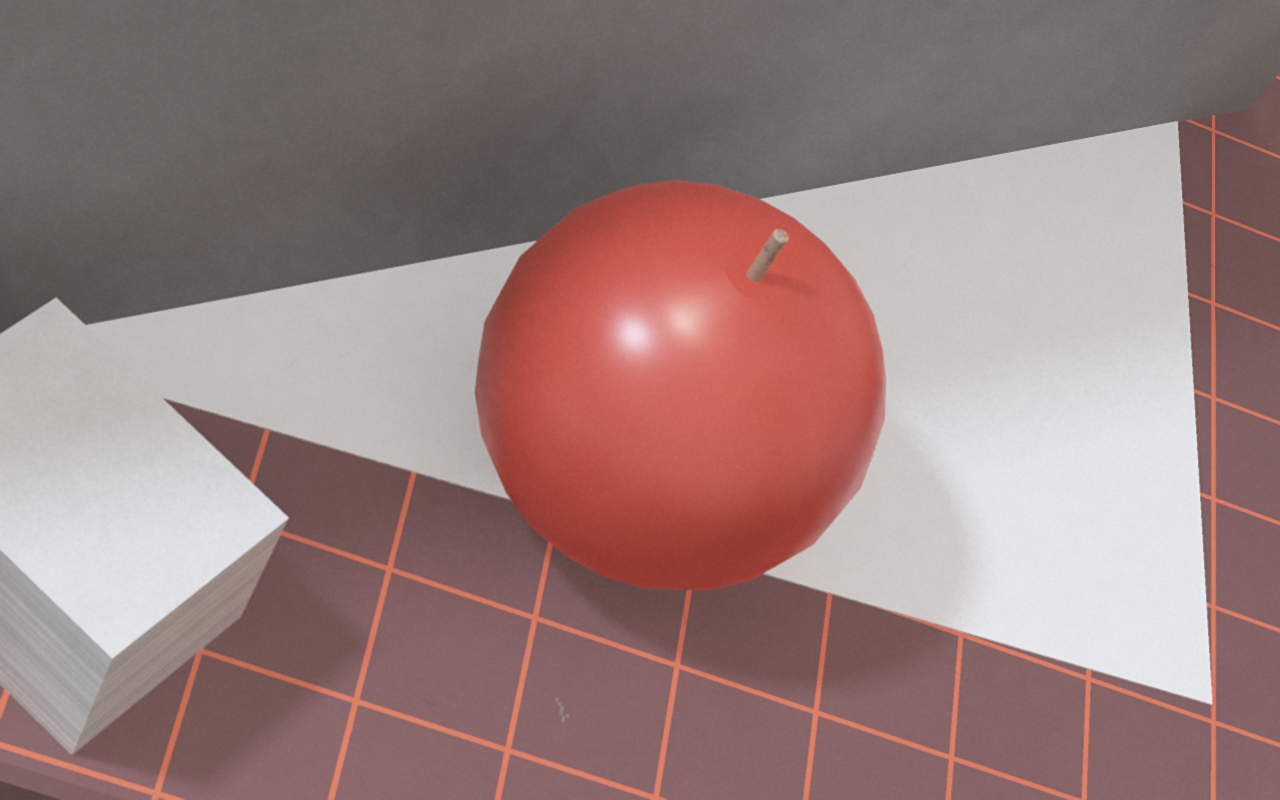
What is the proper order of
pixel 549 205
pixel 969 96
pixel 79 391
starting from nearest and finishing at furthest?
pixel 79 391 < pixel 549 205 < pixel 969 96

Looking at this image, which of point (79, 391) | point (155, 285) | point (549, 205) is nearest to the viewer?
point (79, 391)

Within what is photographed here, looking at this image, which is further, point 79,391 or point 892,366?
point 892,366

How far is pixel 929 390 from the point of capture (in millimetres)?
469

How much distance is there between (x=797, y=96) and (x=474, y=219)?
0.210 feet

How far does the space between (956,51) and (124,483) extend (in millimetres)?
188

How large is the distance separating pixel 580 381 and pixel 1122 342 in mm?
159

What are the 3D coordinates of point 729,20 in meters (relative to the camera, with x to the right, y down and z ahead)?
(0.015, -0.064, 0.419)

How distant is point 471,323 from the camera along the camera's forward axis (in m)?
0.438

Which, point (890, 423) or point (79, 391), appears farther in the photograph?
point (890, 423)

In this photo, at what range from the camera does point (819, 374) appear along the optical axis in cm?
38.1

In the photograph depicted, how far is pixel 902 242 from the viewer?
1.602 ft

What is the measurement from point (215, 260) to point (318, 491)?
0.042m

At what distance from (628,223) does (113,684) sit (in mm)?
105

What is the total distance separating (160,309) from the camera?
0.415 metres

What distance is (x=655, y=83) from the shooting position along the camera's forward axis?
1.395 feet

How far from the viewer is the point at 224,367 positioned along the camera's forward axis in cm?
41.4

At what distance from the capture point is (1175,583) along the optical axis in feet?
1.523

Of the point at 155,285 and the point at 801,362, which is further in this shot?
the point at 155,285

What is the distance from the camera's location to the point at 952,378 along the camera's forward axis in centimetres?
47.3

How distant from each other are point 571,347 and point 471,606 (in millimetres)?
53

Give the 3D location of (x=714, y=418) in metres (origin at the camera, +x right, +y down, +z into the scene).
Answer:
(0.011, 0.003, 0.374)

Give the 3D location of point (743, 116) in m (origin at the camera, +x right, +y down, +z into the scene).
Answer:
(0.019, -0.051, 0.449)
